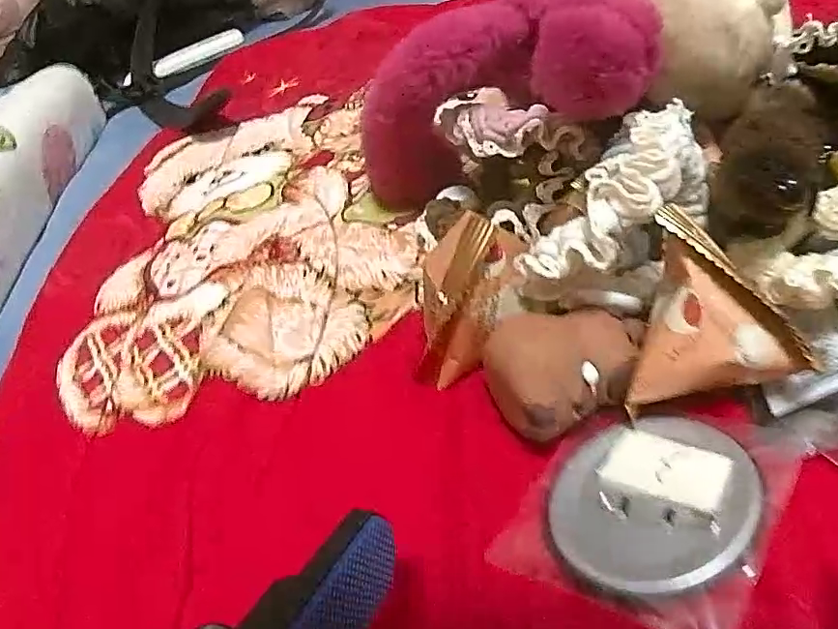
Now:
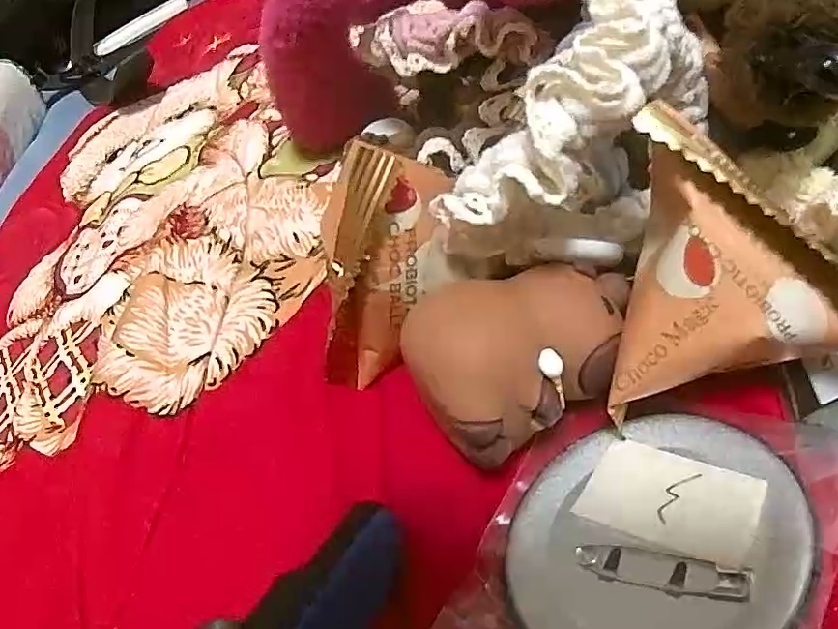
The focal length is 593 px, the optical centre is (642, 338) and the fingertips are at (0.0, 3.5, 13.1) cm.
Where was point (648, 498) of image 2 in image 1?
[650, 467]
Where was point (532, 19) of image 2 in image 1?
[582, 126]
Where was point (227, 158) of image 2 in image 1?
[310, 199]
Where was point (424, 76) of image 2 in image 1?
[494, 158]
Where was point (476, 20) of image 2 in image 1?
[539, 122]
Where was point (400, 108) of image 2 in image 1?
[463, 176]
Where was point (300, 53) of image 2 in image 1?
[396, 128]
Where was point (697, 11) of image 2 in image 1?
[706, 121]
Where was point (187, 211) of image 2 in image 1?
[280, 240]
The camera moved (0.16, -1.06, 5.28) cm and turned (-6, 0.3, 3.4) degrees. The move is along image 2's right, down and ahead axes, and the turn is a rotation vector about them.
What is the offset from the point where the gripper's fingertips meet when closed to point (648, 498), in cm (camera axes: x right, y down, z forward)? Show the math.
In image 1: (650, 467)
Lens distortion: small
Corrected for the turn = (650, 467) rotated by (6, -0.3, -3.4) degrees = (652, 403)
Shift in y = 403 - 498 = -95 px
Pixels from centre = 403 - 338 = 65 px
Depth = (focal length * move down - pixels from centre * move ahead) / shift = (593 * (-1.06) - 65 * 5.28) / (-95) = (-628.58 - 343.2) / (-95) = -971.78 / (-95) = 10.2 cm
Right of the camera = (x - centre x) * depth / focal length = (648 - 642) * 10.2 / 593 = 0.1 cm
Down from the camera = (y - centre y) * depth / focal length = (498 - 338) * 10.2 / 593 = 2.8 cm
From the fingertips = (right, down, depth) - fingertips = (0.1, 2.8, 10.2) - (0.0, 3.5, 13.1) = (0.1, -0.7, -2.9) cm
Between the fingers? maybe
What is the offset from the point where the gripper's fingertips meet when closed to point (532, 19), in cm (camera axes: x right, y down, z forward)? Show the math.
In image 1: (582, 126)
Lens distortion: too large to triangulate
Depth: about 14.2 cm
Right of the camera: about -3.0 cm
Down from the camera: about -8.6 cm
From the fingertips = (right, down, depth) - fingertips = (-3.0, -8.6, 14.2) - (0.0, 3.5, 13.1) = (-3.0, -12.1, 1.1) cm
Between the fingers? no
